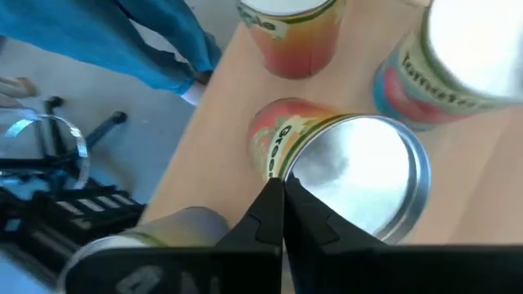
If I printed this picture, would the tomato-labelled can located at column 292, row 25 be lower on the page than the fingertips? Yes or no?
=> No.
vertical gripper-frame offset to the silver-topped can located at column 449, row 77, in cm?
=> 4.3 centimetres up.
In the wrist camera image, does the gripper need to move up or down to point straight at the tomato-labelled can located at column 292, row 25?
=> Up.
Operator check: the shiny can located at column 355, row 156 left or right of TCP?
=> Right.
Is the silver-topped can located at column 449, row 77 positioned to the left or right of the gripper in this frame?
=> Right.
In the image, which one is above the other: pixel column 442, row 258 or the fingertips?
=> The fingertips.
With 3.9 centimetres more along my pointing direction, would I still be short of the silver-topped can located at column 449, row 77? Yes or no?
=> No.
